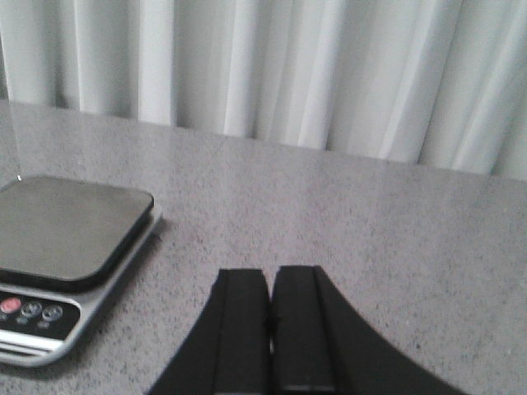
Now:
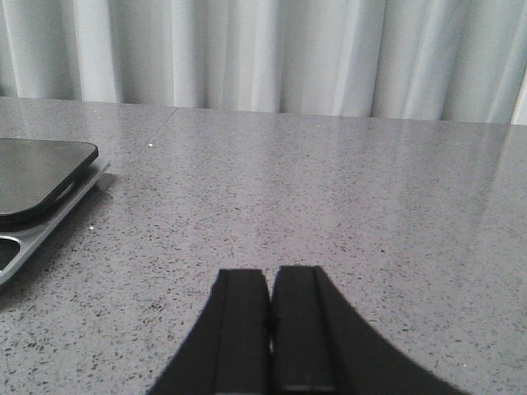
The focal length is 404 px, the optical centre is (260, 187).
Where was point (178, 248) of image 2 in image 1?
hidden
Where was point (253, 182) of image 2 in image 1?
[294, 241]
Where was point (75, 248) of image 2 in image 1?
[126, 308]
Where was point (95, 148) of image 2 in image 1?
[150, 199]
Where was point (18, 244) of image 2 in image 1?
[78, 310]
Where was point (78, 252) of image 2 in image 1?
[129, 313]
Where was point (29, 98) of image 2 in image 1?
[90, 113]
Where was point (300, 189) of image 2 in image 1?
[341, 256]
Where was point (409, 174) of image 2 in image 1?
[452, 248]
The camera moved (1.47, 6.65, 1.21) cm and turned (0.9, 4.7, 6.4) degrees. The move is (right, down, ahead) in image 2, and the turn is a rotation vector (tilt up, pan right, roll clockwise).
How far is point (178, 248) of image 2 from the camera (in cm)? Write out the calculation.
Match in image 1: hidden, so can't triangulate
Depth: about 29.6 cm
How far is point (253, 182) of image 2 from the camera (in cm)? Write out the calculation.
Match in image 1: (294, 241)
Lens distortion: small
With the camera's turn undone = (294, 241) rotated by (-0.9, -4.7, -6.4) degrees = (267, 245)
Shift in y = 245 - 182 = 63 px
Pixels from centre = 245 - 187 = 58 px
Depth = (focal length * move down - pixels from centre * move ahead) / shift = (404 * 6.65 - 58 * 1.21) / 63 = (2686.6 - 70.18) / 63 = 2616.42 / 63 = 41.5 cm
